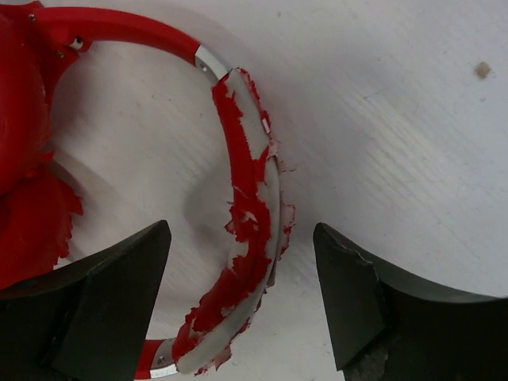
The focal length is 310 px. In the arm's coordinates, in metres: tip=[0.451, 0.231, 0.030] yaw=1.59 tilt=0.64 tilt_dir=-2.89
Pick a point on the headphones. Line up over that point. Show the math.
Headphones: at (246, 198)
Where the gripper would land: (241, 229)
Error right in the picture ≈ 0.007 m
Error up in the picture ≈ 0.023 m
Picture right, in the arm's axes = (cos(yaw), sin(yaw)) = (cos(1.59), sin(1.59)) = (-0.019, 1.000)
Picture up, in the arm's axes = (-sin(yaw), cos(yaw)) = (-1.000, -0.019)
Move = error right × picture right + error up × picture up = 0.007 × (-0.019, 1.000) + 0.023 × (-1.000, -0.019) = (-0.023, 0.007) m
New position = tip + move = (0.451, 0.231) + (-0.023, 0.007) = (0.428, 0.238) m
Length of the move = √((-0.023)² + 0.007²) = 0.024 m
Already lined up (within 0.02 m)? 0.024 ≥ 0.02, so no
